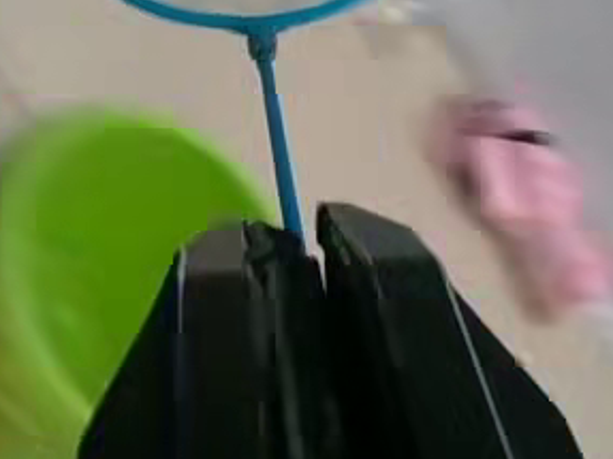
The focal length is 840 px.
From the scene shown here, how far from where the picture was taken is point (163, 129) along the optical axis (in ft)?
0.828

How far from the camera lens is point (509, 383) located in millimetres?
66

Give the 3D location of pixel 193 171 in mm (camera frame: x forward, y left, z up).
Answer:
(268, 37, 19)

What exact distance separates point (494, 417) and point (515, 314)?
20.01 inches

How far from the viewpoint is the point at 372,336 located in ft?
0.221

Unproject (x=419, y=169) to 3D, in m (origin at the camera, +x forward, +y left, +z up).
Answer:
(0.547, -0.072, 0.039)

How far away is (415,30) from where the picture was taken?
2.038ft

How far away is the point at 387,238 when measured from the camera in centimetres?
7.9

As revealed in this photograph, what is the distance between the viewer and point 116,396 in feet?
0.213

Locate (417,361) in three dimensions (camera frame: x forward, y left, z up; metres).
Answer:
(0.065, -0.008, -0.010)

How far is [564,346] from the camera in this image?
581mm

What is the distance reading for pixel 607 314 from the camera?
25.03 inches

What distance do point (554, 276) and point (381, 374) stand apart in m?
0.565

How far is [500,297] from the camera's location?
1.811ft
